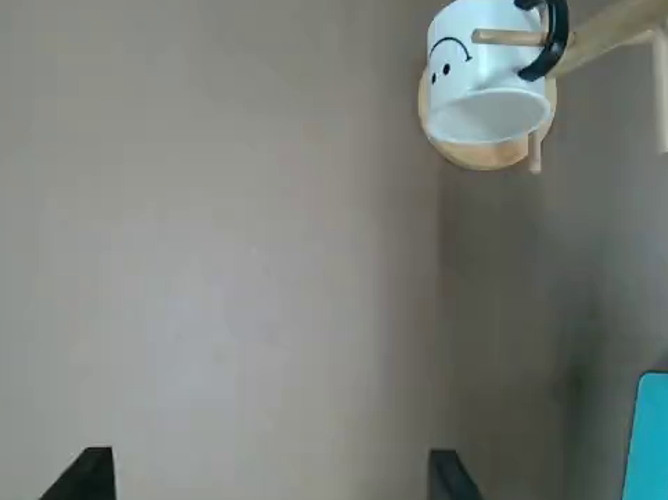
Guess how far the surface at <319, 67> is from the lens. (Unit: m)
0.604 m

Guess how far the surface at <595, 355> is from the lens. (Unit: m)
0.651 m

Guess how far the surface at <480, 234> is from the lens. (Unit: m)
0.631 m

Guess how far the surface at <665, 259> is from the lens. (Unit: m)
0.645 m

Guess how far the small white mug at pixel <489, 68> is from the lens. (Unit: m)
0.409 m

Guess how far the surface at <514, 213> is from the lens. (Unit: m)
0.631 m

